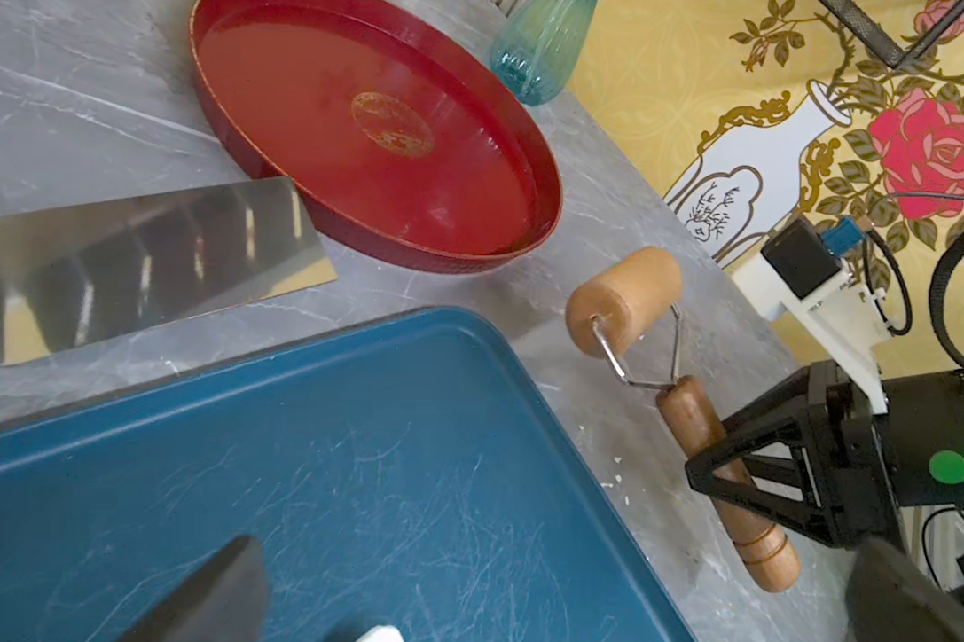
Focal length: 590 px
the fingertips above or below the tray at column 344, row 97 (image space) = Below
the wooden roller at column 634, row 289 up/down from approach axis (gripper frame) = 10.1 centimetres down
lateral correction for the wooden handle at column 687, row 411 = Right
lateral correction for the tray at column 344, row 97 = Left
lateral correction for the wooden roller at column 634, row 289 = Right
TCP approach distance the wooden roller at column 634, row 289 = 24.3 centimetres
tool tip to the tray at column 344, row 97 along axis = 40.0 centimetres
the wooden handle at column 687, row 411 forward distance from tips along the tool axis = 19.6 centimetres
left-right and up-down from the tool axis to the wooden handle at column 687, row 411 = 8.0 centimetres right, 14.8 centimetres down
